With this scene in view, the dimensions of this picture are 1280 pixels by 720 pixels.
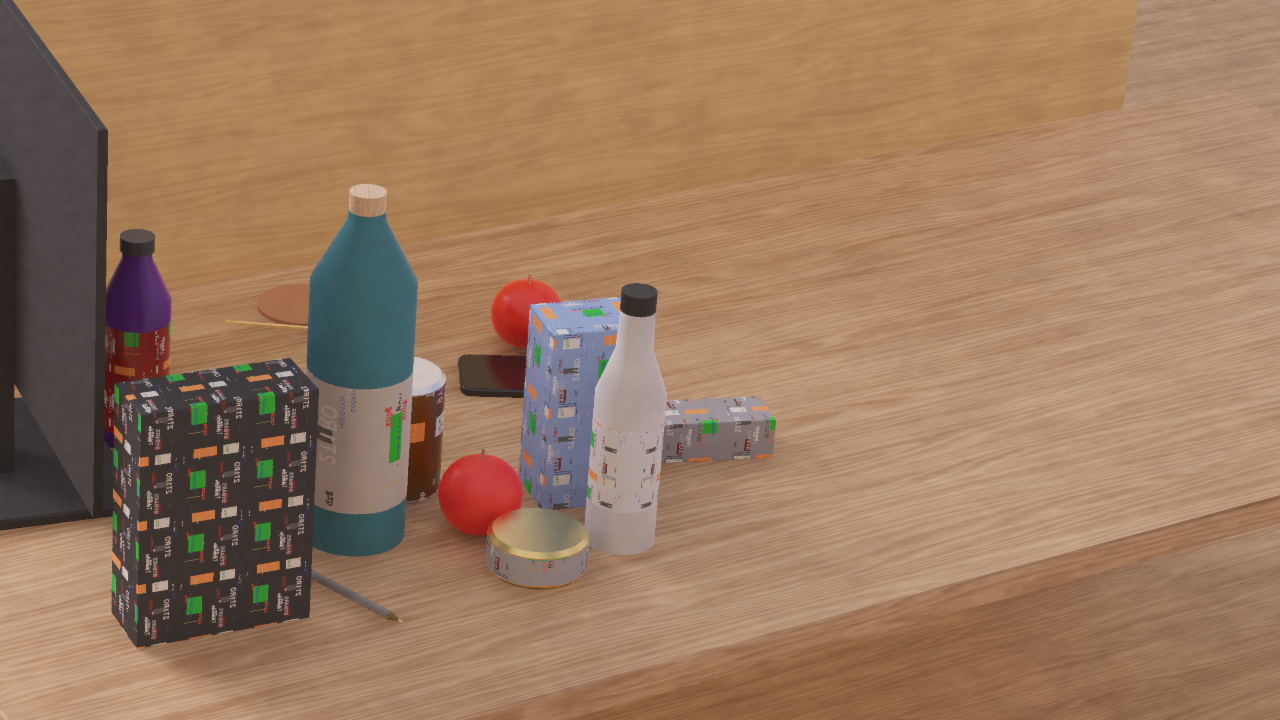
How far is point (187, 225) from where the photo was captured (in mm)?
3648

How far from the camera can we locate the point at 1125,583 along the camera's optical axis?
4.567 meters

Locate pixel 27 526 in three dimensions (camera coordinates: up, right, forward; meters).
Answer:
(-0.138, -0.509, 3.009)

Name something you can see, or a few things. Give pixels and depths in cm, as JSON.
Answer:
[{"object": "pen", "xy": [353, 596], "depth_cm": 293.6}]

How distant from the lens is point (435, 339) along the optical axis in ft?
11.145

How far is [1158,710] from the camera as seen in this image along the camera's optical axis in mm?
4289

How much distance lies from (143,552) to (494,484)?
1.120ft

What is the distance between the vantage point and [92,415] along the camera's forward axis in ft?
9.233

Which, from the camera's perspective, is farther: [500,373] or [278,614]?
[500,373]

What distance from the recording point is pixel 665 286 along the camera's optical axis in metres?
3.545

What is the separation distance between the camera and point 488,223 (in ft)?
12.671

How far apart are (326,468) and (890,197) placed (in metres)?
1.000

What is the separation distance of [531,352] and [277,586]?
342 mm

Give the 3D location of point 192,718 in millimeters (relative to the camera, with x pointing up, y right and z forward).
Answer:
(-273, -341, 2760)

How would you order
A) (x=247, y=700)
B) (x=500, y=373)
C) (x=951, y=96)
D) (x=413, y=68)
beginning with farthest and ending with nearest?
(x=951, y=96), (x=413, y=68), (x=500, y=373), (x=247, y=700)

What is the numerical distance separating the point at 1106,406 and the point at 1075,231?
41.1cm

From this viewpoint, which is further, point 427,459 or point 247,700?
point 427,459

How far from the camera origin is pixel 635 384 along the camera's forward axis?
9.789ft
